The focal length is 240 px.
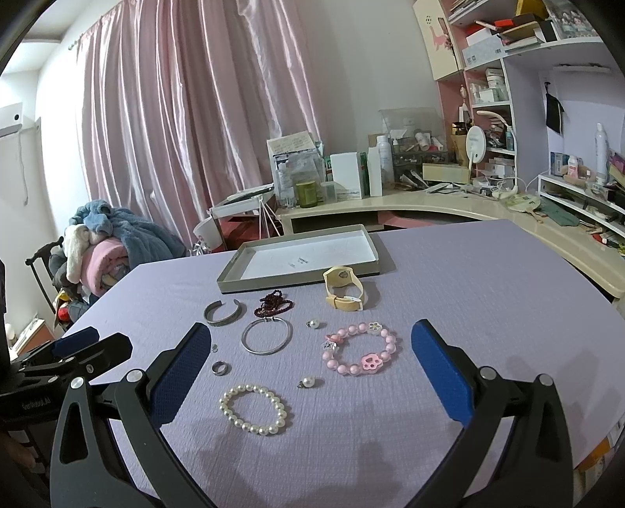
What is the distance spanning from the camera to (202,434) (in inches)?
7.06

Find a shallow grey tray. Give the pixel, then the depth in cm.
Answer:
(233, 269), 49.8 cm

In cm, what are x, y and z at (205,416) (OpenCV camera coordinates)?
(-11.7, 17.7, 20.2)

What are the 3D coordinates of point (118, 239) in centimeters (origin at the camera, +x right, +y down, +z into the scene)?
(-95.0, -7.2, 89.9)

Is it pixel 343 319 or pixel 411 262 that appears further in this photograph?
pixel 411 262

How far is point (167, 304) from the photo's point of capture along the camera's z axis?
430mm

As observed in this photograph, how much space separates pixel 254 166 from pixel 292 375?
1095mm

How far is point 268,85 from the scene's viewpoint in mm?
996

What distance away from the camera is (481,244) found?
0.42 metres

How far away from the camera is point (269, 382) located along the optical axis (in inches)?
9.54

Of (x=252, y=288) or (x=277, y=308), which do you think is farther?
(x=252, y=288)

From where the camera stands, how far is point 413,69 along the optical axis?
0.94 m

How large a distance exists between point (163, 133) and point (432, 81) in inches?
59.28

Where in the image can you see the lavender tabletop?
[488, 297]

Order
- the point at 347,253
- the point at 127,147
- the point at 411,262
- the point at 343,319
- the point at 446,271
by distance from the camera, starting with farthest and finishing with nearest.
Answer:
the point at 127,147, the point at 347,253, the point at 411,262, the point at 446,271, the point at 343,319

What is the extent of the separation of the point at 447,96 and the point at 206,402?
1.54 metres

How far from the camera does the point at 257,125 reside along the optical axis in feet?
3.60

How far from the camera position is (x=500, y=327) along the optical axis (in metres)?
0.23

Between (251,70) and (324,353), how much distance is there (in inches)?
52.58
